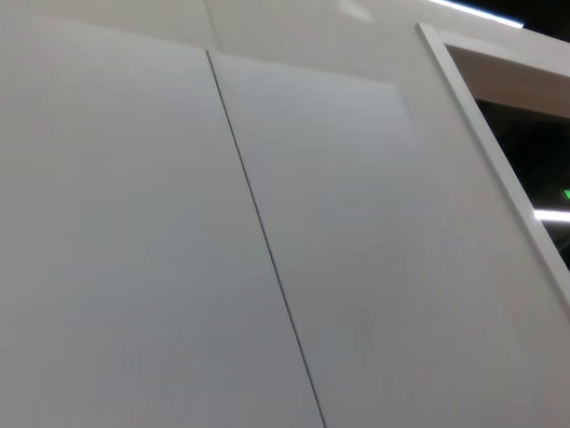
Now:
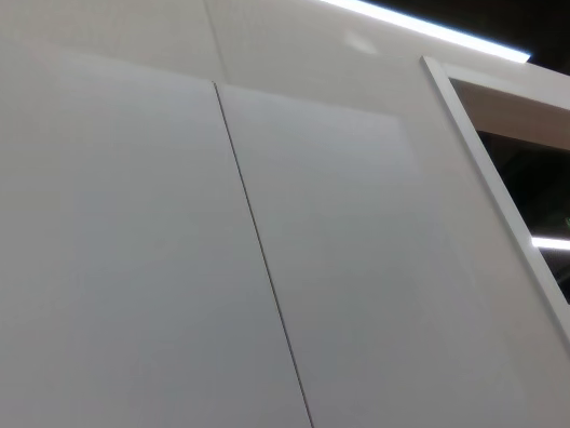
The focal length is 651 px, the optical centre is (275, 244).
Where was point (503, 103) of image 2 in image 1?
[501, 70]
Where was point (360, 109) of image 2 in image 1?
[356, 78]
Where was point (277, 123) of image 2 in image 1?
[273, 94]
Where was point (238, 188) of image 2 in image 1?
[234, 161]
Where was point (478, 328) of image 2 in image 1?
[481, 297]
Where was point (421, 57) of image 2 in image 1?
[417, 24]
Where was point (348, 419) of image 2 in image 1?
[352, 392]
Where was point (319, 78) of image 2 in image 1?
[314, 46]
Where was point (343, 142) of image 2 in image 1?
[340, 111]
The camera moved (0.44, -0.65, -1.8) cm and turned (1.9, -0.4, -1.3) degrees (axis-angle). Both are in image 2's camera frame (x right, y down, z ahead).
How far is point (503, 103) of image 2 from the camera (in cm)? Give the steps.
Match in image 1: (501, 70)
Lens distortion: small
Without the rotation = (501, 70) rotated by (-1.9, 0.4, 1.3) degrees = (508, 98)
Parallax in x = 508 - 503 = 5 px, too small to triangulate
Estimated depth ≈ 162.7 cm
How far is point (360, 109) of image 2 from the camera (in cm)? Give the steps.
Match in image 1: (356, 78)
Lens distortion: small
Without the rotation = (356, 78) rotated by (-1.9, 0.4, 1.3) degrees = (363, 103)
Parallax in y = 103 - 109 = -6 px, too small to triangulate
Estimated depth ≈ 120.5 cm
